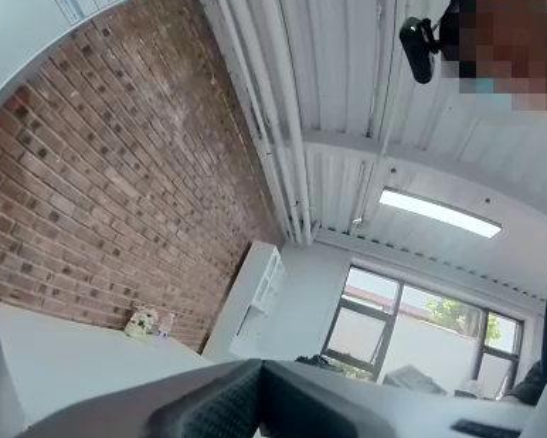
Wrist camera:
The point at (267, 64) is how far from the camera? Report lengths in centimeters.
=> ~142.4 centimeters
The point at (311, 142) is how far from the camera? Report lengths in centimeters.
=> ~184.2 centimeters
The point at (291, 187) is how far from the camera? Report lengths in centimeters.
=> ~225.1 centimeters
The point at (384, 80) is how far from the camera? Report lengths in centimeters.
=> ~134.8 centimeters
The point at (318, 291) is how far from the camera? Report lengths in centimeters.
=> ~291.0 centimeters
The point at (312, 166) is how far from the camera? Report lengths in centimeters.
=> ~236.8 centimeters
